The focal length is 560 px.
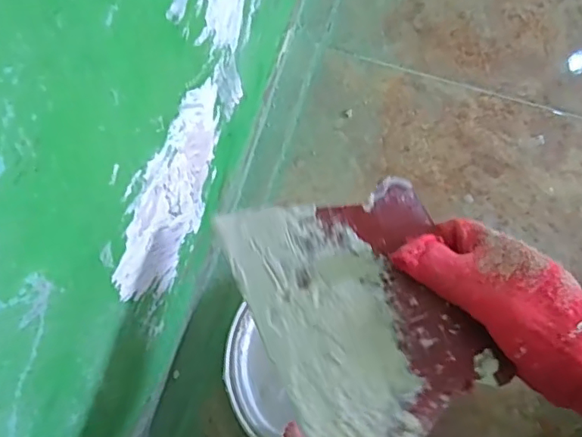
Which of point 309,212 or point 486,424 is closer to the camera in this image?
point 309,212

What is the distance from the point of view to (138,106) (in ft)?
0.939

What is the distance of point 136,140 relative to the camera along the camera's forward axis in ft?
0.961

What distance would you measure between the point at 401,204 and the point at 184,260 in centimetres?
17.5

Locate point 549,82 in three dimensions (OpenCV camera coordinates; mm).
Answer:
(266, -139, 552)

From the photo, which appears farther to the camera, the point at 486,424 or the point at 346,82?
the point at 346,82

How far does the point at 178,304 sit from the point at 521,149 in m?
0.351

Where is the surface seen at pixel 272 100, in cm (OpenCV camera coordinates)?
(-1.8, -11.8, 55.4)

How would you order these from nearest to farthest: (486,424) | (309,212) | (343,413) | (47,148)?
1. (47,148)
2. (343,413)
3. (309,212)
4. (486,424)

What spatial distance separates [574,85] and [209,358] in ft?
1.458

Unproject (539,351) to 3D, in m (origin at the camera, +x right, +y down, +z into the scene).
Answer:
(0.129, 0.068, 0.286)

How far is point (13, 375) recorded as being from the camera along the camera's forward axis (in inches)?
9.67

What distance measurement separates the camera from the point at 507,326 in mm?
294

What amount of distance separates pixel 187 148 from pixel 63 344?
137mm

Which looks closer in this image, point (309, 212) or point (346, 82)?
point (309, 212)

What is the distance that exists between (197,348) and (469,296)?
267 mm

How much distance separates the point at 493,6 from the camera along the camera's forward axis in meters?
0.580

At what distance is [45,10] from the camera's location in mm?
197

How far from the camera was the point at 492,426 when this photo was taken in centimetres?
46.3

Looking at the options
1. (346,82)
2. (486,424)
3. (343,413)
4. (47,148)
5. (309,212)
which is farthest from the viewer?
(346,82)

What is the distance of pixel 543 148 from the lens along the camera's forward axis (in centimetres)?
53.1

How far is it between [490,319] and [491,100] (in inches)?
12.52

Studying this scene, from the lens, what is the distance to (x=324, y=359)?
31.0 centimetres
